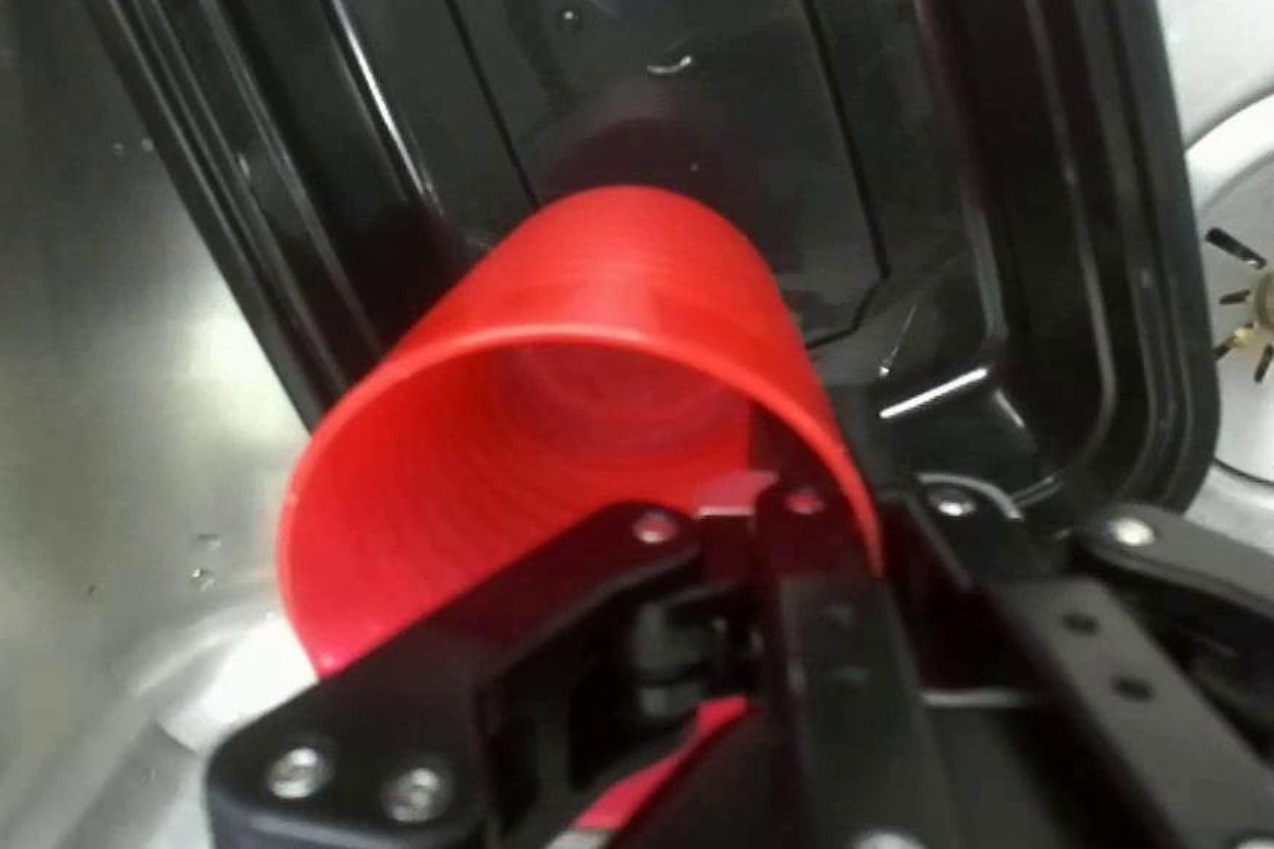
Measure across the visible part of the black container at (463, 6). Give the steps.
True size ≈ 16.3 cm
Opposite edges: (168, 162), (1181, 162)
Size in pixels = 1181 - 168 = 1013 px
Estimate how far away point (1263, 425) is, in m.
0.23
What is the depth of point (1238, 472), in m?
0.24
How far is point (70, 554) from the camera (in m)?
0.23
